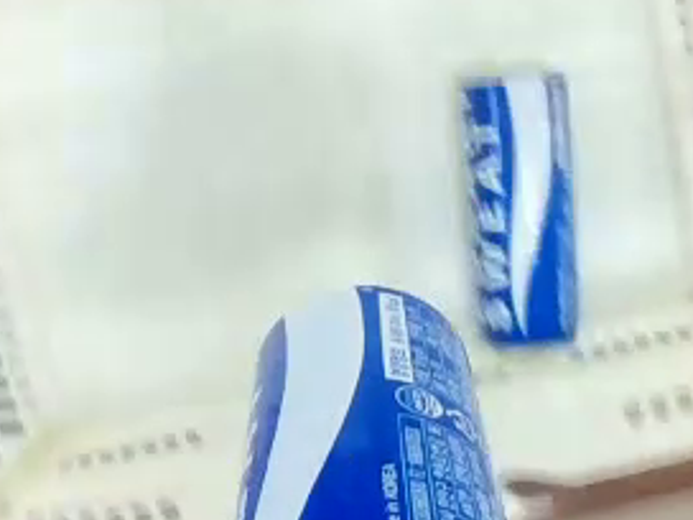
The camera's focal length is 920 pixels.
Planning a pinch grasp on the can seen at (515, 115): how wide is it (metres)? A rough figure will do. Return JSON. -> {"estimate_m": 0.05}
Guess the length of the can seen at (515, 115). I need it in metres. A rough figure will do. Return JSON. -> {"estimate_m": 0.14}
